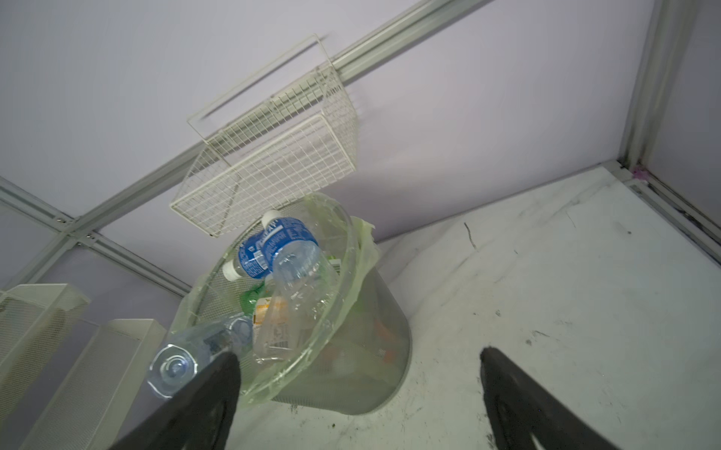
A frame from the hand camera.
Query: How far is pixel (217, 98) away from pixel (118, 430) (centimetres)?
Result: ~63.4cm
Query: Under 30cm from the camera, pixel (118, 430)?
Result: nope
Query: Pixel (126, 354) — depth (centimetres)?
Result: ~62.7cm
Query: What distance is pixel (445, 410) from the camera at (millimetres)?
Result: ~389mm
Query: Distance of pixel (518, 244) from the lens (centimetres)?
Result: ~48.7cm
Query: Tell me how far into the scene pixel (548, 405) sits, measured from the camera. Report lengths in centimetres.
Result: ~6.5cm
